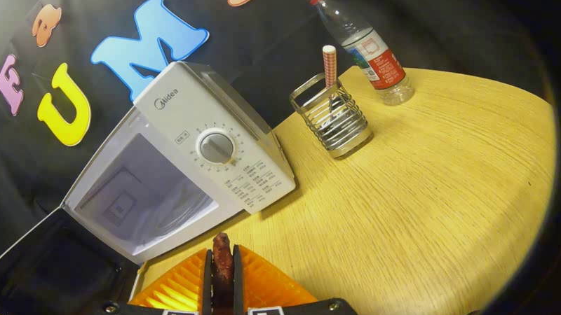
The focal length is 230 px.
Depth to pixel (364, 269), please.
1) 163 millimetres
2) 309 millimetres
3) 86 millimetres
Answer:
1
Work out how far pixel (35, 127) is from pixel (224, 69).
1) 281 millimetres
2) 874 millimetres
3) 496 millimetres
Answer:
2
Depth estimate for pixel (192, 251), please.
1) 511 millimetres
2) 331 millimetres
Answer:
2
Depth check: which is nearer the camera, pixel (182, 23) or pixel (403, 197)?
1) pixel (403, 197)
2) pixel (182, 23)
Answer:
1
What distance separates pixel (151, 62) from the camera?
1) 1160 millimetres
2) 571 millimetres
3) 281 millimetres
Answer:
2
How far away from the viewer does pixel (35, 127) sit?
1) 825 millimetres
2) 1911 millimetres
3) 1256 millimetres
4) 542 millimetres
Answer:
4
